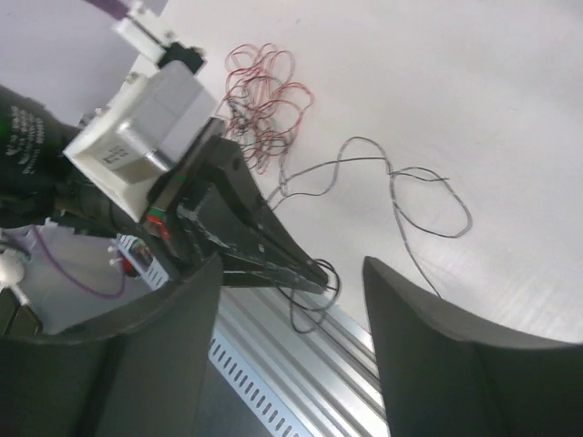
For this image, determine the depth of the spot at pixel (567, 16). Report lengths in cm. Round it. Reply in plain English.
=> That's 34 cm.
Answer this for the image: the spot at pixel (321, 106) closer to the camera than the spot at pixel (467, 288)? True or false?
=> false
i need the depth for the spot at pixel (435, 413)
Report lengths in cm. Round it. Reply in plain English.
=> It's roughly 7 cm from the lens.
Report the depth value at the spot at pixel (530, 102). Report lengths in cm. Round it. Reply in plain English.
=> Somewhere near 34 cm.
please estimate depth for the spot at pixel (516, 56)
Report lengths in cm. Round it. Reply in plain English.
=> About 35 cm.
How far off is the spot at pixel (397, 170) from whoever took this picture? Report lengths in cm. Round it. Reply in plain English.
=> 39 cm.
